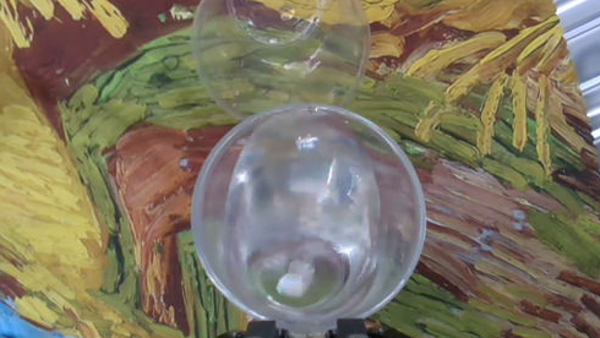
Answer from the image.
The surface at 539,39 appears at a camera distance of 33.5cm.
The surface at 598,239 appears at a camera distance of 42.1cm.
The surface at 104,26 appears at a camera distance of 31.2cm.
The surface at 270,41 appears at a camera distance of 32.3cm.
The surface at 83,222 appears at a camera distance of 37.8cm.
The surface at 511,244 appears at a camera distance of 41.7cm.
Measured from the camera, the surface at 474,112 is 35.6cm away.
